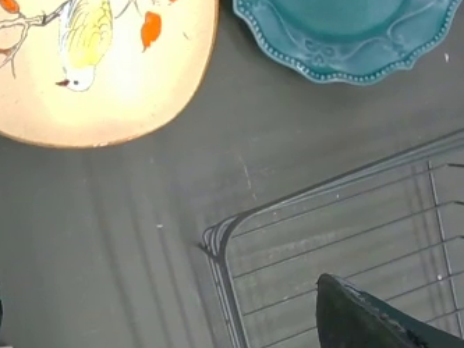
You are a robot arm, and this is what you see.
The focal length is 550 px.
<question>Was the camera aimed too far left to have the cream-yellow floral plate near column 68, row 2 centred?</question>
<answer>No</answer>
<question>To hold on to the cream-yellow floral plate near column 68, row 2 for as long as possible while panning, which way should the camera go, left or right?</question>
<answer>Left</answer>
